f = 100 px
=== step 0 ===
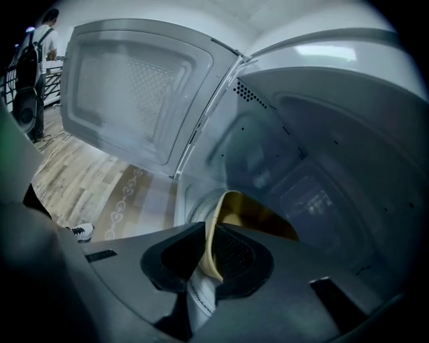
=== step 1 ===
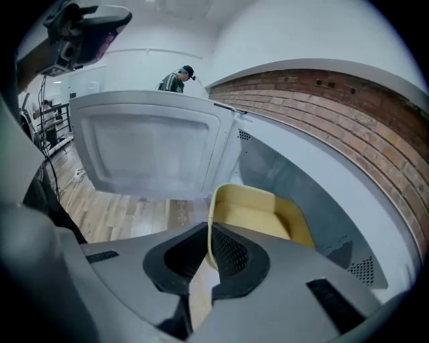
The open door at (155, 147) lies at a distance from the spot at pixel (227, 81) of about 174.8 centimetres.
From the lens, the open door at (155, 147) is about 17.1 centimetres away.
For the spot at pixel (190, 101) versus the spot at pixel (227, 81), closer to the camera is the spot at pixel (190, 101).
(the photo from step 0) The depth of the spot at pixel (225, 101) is 12.7 centimetres.
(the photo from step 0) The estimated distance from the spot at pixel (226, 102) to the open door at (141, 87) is 12.9 centimetres.
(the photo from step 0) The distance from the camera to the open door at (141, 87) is 10.3 centimetres.
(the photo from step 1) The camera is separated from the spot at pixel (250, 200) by 15.7 centimetres.
